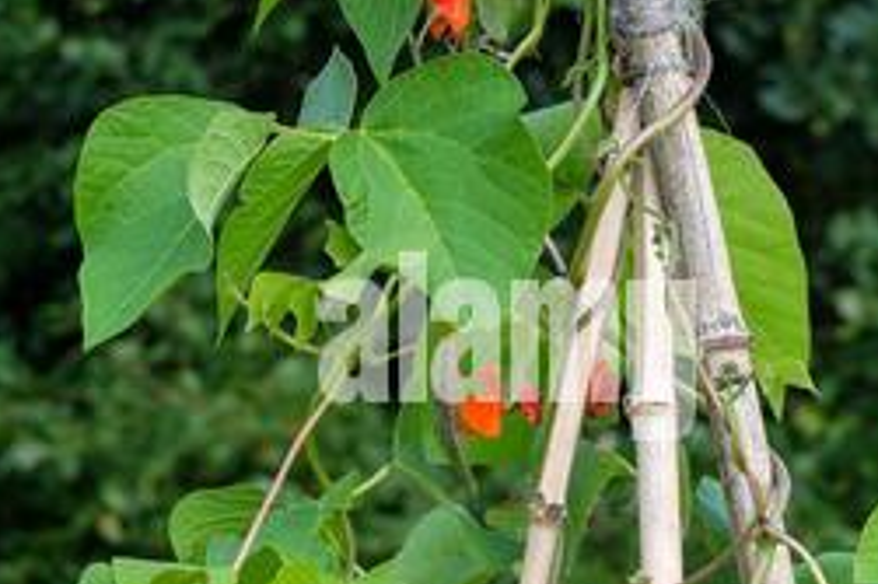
Sanity check: how long is the green leaf near (764, 264) really?
(A) 0.12 m (B) 0.25 m
A
what's the real distance the bamboo cane near (715, 351) to the green leaf near (764, 264)
(A) 0.14 m (B) 0.07 m
A
Depth to the bamboo cane near (715, 351), please.
(A) 1.81 m (B) 1.29 m (C) 0.92 m (D) 2.54 m
A
How far from the camera would you say the green leaf near (764, 264) is?
(A) 1.94 m (B) 0.54 m (C) 1.02 m (D) 0.29 m
A
